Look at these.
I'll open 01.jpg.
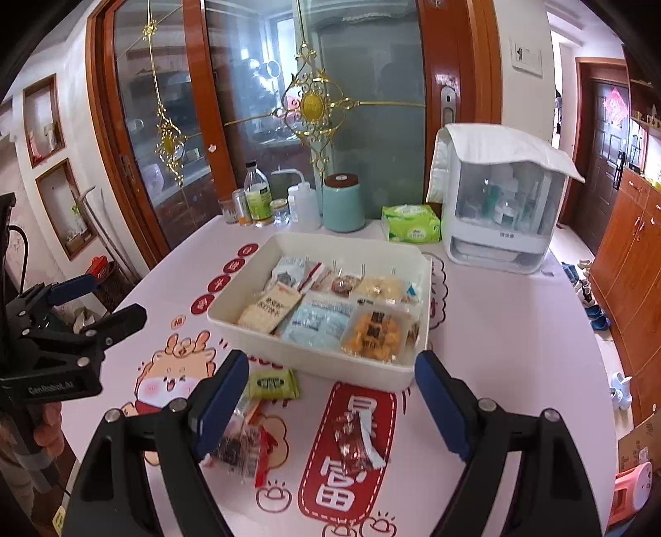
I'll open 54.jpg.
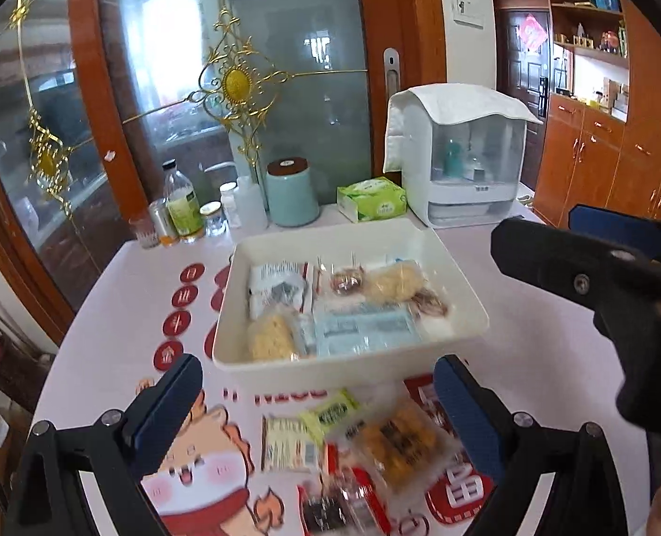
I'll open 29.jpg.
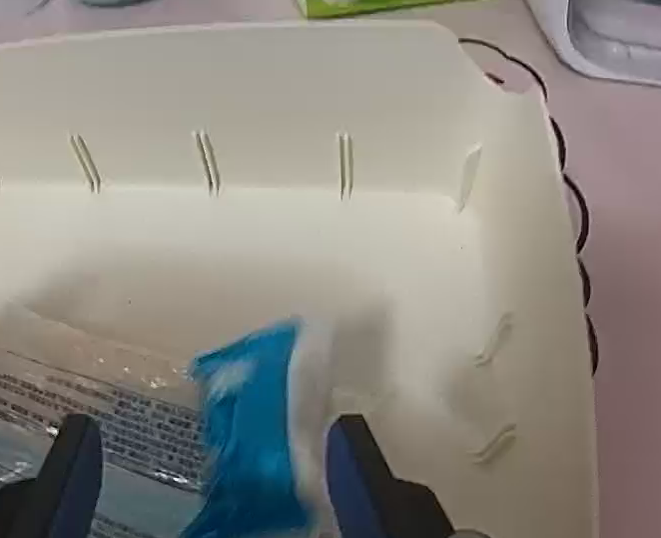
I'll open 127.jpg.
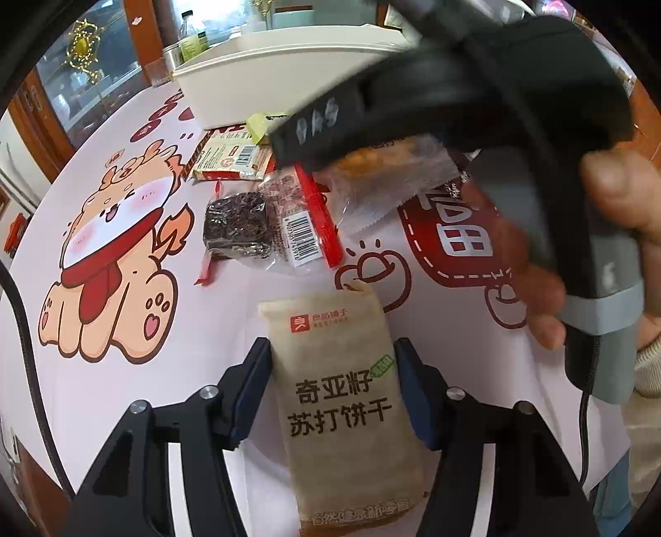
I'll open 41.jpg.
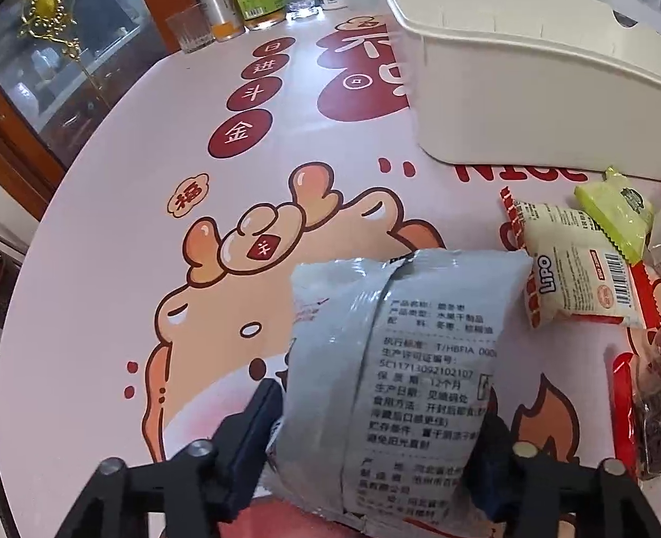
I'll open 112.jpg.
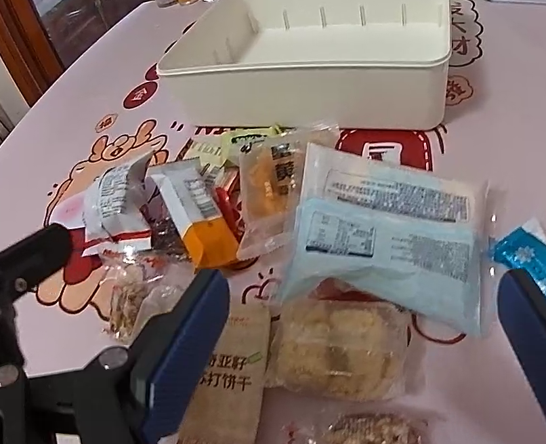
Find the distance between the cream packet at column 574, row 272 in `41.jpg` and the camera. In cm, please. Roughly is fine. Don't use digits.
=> eleven centimetres
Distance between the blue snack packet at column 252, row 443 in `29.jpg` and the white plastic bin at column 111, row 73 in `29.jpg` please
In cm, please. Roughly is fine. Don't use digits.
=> fifteen centimetres
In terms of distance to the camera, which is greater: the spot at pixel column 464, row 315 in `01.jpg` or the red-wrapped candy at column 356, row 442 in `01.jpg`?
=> the spot at pixel column 464, row 315 in `01.jpg`
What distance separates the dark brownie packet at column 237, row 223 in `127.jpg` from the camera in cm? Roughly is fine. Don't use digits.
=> fourteen centimetres
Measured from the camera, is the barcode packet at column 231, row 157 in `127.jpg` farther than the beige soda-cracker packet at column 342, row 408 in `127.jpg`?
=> yes
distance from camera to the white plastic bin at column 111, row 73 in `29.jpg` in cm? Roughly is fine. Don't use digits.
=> twenty-two centimetres
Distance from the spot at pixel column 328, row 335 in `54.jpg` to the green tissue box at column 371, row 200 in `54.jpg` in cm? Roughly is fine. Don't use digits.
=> thirty-four centimetres
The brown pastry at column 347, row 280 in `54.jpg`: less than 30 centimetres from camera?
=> no
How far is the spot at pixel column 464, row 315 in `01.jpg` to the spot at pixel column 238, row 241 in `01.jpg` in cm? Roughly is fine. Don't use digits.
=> sixty centimetres
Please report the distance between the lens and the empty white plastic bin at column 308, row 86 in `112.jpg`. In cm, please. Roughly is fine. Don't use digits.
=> thirty-seven centimetres
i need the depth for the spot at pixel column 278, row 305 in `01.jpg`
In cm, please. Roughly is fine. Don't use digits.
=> forty-one centimetres
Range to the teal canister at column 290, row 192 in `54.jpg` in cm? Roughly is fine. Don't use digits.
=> fifty-nine centimetres
